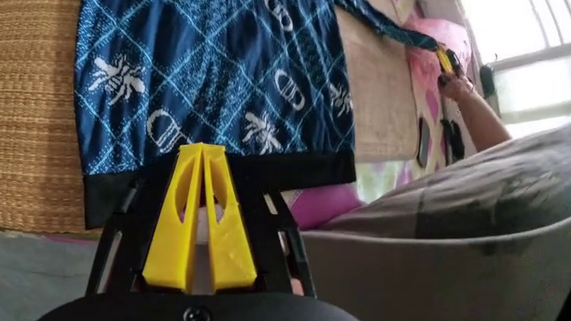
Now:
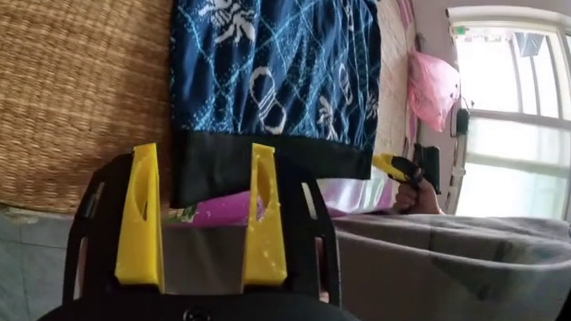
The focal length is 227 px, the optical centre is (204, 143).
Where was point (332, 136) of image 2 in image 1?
[271, 149]
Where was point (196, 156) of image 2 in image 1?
[97, 193]
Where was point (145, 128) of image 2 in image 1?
[69, 176]
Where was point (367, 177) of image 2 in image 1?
[350, 179]
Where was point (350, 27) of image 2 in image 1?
[286, 28]
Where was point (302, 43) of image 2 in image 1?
[211, 69]
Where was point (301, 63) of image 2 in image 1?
[210, 90]
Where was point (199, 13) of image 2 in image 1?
[90, 89]
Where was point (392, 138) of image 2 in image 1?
[396, 125]
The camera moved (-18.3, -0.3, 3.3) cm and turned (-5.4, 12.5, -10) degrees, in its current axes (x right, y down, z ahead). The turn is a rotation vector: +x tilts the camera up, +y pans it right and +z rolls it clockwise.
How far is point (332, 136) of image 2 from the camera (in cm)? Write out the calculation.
Match in image 1: (271, 149)
Lens distortion: too large to triangulate
Estimated depth ≈ 34.4 cm
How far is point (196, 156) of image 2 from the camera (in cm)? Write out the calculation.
Match in image 1: (97, 193)
Lens distortion: too large to triangulate
Estimated depth ≈ 19.7 cm
